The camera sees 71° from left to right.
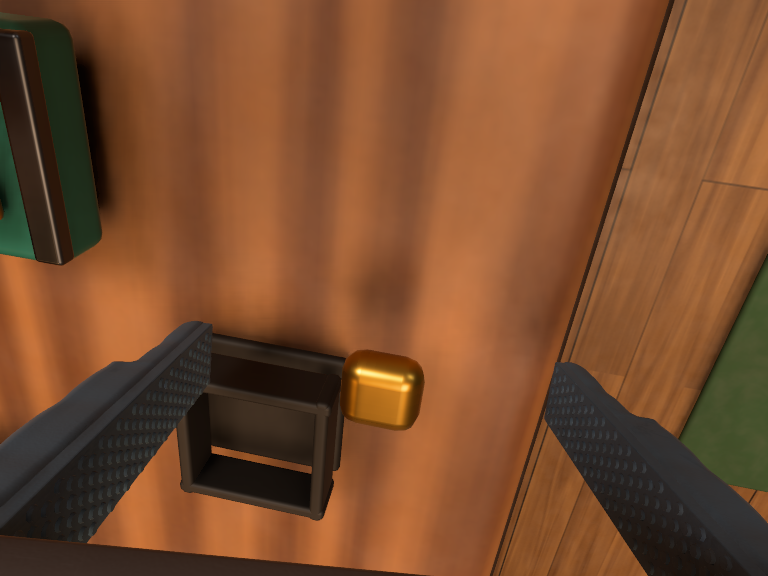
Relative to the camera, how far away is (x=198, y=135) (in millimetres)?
216

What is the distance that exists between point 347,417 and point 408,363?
3.1cm

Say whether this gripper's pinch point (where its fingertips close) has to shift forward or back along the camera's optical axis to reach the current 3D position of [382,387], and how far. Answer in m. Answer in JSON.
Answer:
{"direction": "back", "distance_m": 0.019}

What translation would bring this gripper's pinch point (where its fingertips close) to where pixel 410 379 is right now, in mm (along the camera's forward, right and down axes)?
(-20, 10, 0)

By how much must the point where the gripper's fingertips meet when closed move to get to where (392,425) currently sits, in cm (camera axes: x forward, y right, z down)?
(-1.2, 0.4, 1.7)

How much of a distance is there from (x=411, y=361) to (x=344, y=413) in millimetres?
32

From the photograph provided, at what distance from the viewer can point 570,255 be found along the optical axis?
215mm

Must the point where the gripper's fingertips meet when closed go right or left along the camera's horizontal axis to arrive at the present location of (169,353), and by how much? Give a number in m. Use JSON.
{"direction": "left", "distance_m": 0.065}

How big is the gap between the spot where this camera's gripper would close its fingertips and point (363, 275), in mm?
46

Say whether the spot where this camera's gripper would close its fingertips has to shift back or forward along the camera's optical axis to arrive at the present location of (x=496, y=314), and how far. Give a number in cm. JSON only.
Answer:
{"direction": "forward", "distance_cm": 2.4}

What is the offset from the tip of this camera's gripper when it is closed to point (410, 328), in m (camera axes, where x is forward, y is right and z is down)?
(0.034, 0.012, -0.014)

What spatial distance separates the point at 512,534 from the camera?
5.009 feet

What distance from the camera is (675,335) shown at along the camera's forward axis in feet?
3.840

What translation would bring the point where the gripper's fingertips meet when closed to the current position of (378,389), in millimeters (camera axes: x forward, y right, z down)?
(-19, -1, 3)

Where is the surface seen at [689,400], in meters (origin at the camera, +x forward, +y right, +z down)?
(1.237, 0.697, 0.257)

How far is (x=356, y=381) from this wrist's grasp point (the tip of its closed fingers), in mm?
20

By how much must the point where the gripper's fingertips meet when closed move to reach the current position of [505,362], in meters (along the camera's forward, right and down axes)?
(0.034, 0.054, 0.001)

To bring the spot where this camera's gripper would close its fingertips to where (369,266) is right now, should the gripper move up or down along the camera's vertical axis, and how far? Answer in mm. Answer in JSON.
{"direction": "up", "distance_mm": 41}

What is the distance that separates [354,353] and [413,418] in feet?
0.104

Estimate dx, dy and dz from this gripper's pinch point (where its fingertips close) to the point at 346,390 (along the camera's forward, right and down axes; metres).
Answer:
(-0.014, -0.013, 0.004)
